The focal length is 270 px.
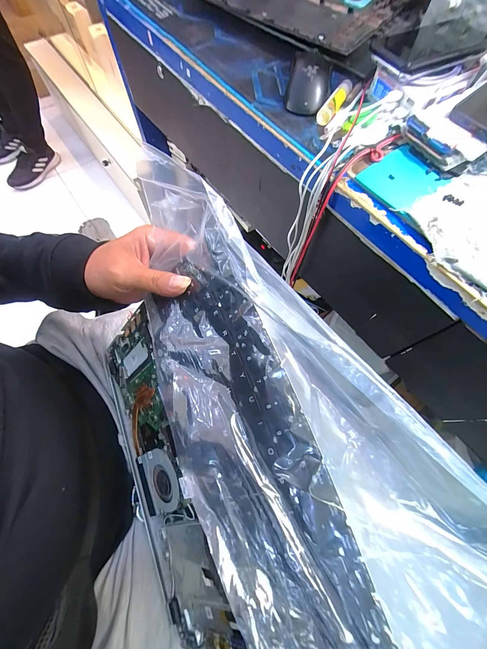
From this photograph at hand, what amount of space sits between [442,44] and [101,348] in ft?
2.44

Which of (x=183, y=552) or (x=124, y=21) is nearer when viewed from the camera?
(x=183, y=552)

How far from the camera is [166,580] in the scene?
31.0 centimetres

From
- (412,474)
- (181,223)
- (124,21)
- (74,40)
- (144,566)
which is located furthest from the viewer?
(74,40)

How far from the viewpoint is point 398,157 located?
36.3cm

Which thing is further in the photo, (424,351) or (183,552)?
(424,351)

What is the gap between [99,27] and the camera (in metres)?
1.16

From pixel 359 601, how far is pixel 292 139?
48.0cm

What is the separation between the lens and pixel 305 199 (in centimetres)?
40.6

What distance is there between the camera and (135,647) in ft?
0.96

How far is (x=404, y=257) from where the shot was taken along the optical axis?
0.33m

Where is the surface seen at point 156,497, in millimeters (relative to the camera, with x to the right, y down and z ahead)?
(-107, 212, 325)

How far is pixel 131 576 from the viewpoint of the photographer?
0.32 m

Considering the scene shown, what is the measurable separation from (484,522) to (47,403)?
1.205 feet

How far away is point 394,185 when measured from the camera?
1.110 feet

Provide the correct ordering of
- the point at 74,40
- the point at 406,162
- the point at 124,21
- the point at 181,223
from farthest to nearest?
the point at 74,40 → the point at 124,21 → the point at 406,162 → the point at 181,223

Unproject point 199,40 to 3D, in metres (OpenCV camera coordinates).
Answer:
(-0.085, -0.549, 0.514)

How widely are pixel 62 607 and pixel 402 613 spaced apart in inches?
11.64

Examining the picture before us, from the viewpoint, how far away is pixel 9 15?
152.5 cm

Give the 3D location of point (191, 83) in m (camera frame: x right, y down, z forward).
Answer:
(-0.099, -0.461, 0.508)

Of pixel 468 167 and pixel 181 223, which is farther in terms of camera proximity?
pixel 468 167

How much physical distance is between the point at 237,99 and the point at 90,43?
4.896 feet

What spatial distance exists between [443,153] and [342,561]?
452 millimetres
